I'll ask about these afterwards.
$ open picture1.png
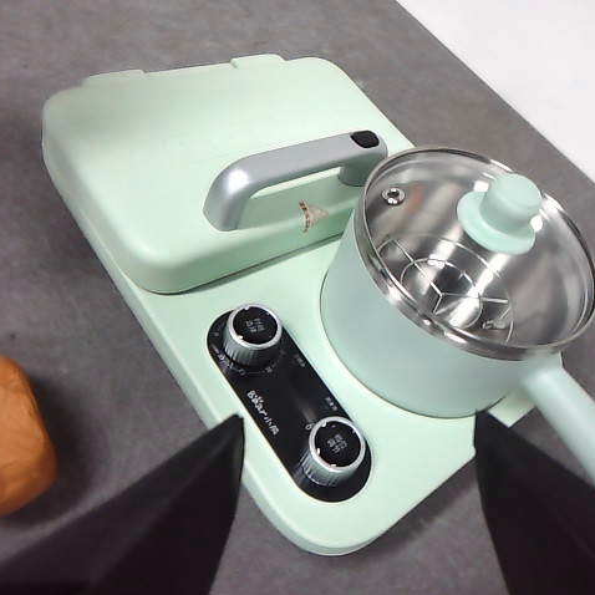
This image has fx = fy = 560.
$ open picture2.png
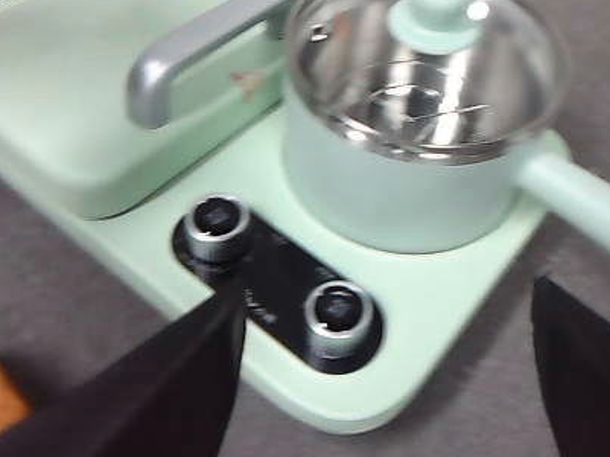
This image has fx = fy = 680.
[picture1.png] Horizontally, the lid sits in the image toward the right.
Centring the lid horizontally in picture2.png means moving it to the left.
